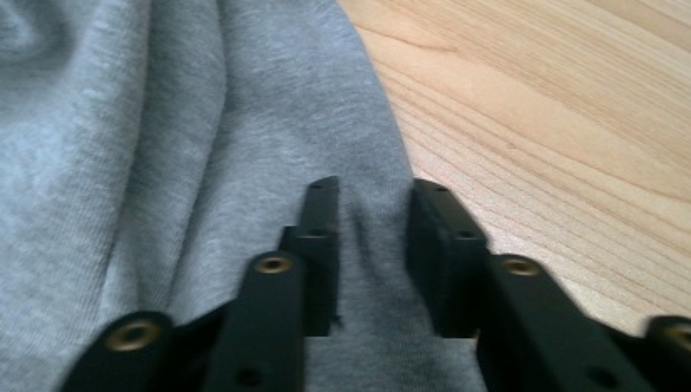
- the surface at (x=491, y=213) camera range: 12.7 cm
